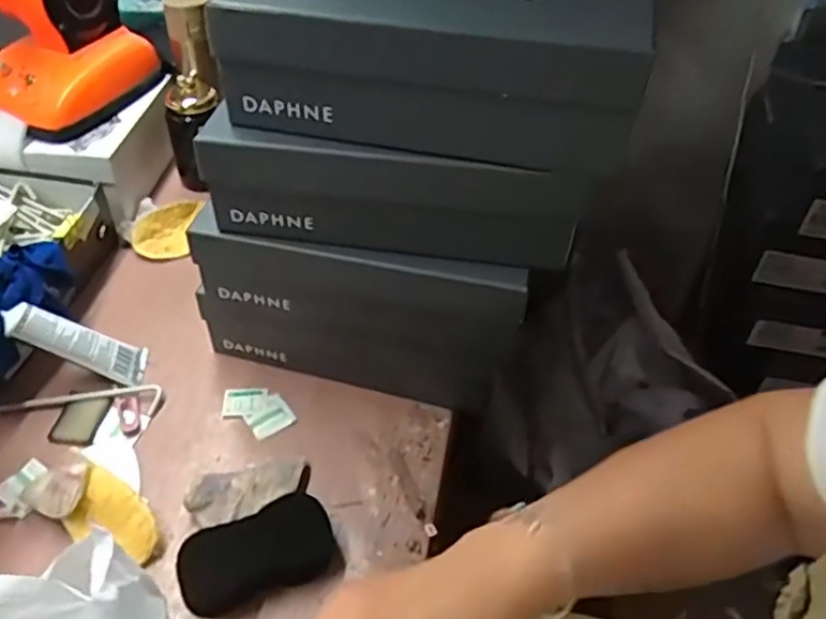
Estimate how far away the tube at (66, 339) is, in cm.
70.3
